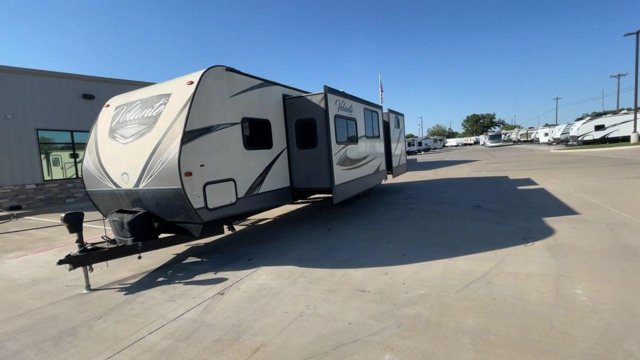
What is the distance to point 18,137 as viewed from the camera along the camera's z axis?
13.9 m

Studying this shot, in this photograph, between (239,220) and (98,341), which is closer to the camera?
(98,341)

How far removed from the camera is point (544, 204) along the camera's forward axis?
8.78 metres

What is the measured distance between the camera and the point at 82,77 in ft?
51.8

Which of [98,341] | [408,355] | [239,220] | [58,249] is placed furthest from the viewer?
[58,249]

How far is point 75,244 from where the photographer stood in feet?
26.9

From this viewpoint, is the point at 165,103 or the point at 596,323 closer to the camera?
the point at 596,323

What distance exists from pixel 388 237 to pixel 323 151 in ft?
7.12

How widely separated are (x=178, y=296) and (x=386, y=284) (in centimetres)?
270

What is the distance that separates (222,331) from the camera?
144 inches

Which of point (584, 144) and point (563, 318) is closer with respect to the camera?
point (563, 318)

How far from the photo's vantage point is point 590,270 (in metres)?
4.52

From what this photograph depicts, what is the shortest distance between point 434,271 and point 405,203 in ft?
17.8

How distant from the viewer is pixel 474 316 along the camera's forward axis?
11.7ft

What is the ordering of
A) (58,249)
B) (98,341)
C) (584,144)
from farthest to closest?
(584,144), (58,249), (98,341)

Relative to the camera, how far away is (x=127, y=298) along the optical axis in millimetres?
4695

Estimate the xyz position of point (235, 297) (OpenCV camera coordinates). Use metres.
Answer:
(-1.06, 1.47, 4.47)

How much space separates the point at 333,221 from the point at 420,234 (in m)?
2.35

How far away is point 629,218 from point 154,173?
8.64m

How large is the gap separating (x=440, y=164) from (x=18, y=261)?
23.6 meters

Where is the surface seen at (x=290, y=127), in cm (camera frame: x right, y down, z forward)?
(-63, -109, 746)

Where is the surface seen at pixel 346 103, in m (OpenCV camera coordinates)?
(0.63, -1.81, 8.39)

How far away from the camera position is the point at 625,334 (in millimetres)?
3062
